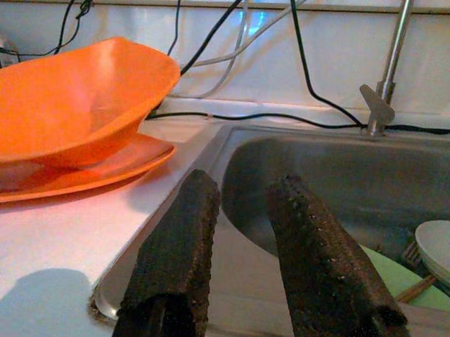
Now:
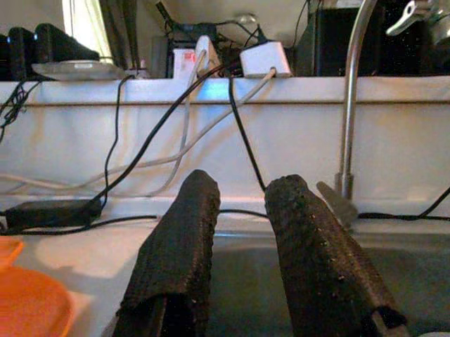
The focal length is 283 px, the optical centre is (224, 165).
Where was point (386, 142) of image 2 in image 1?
[433, 55]
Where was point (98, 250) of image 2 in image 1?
[166, 130]
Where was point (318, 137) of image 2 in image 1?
[366, 46]
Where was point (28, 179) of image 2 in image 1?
hidden
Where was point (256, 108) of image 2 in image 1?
[310, 14]
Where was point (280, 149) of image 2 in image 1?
[328, 57]
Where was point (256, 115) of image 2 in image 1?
[309, 21]
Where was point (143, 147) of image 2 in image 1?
[205, 42]
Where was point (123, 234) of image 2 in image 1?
[182, 123]
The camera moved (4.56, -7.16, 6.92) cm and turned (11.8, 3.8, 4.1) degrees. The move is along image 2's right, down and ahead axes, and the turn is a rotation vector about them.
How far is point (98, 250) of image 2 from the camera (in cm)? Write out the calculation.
Same point in image 1: (166, 130)
Lens distortion: small
Without the rotation = (166, 130) rotated by (-11.8, -3.8, -4.1) degrees = (146, 193)
Shift in y = 193 - 250 = -57 px
Pixels from centre = 193 - 165 = 28 px
Depth = (focal length × move down - pixels from centre × move ahead) / shift = (283 × (-7.16) - 28 × 6.92) / (-57) = (-2026.28 - 193.76) / (-57) = -2220.04 / (-57) = 38.9 cm
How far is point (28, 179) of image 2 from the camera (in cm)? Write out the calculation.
Same point in image 1: hidden, so can't triangulate
Depth by eye ≈ 51.1 cm
